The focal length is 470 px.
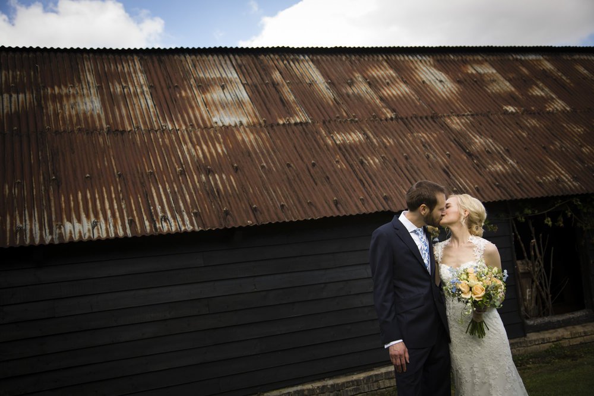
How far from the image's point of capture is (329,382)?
20.2 ft

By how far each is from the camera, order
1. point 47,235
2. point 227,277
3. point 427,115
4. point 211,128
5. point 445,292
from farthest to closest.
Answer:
point 427,115 > point 211,128 > point 227,277 > point 47,235 > point 445,292

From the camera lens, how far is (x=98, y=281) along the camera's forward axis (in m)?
5.51

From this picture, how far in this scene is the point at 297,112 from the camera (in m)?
7.80

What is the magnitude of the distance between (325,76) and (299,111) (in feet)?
4.88

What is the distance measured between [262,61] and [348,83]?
1.72 metres

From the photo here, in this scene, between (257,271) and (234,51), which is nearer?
(257,271)

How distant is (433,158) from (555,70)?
521 centimetres

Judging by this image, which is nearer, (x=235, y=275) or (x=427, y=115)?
(x=235, y=275)

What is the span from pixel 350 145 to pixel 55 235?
4248 millimetres

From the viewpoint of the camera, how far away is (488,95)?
30.0 feet

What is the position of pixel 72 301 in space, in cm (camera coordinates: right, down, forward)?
(-256, 118, 539)

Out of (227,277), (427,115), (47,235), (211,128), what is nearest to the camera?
(47,235)

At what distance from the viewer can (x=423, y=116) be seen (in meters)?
8.30

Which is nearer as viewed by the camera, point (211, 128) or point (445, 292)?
point (445, 292)

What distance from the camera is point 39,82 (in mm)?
7266

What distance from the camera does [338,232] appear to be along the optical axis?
21.5 ft

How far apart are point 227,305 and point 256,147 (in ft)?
7.57

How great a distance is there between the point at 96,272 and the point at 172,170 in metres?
1.58

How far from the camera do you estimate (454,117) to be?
27.6 ft

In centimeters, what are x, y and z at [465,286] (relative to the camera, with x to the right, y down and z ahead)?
(125, 65, 349)

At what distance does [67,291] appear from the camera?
5.39 meters

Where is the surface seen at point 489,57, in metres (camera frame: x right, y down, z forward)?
(4.33, -3.15, 10.61)
